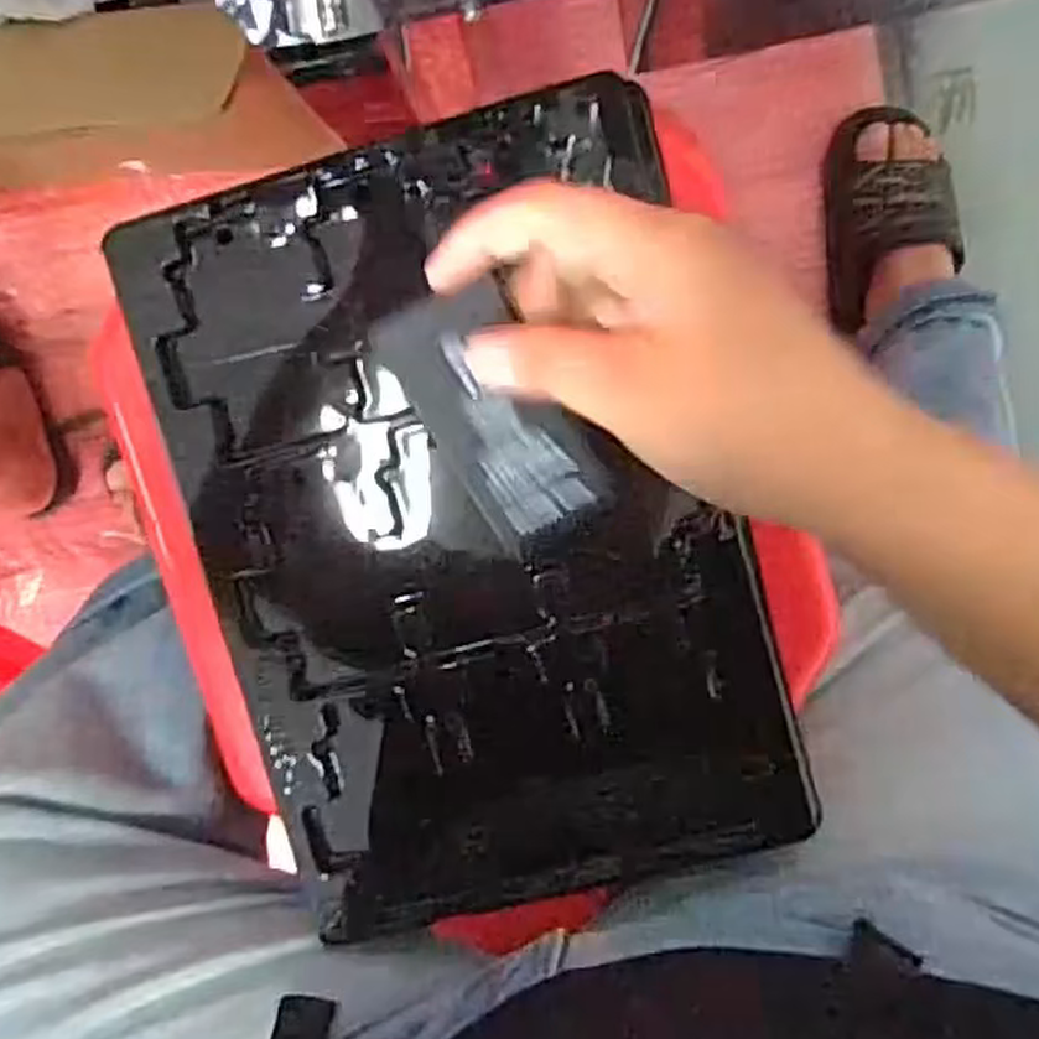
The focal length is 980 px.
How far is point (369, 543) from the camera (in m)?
0.413
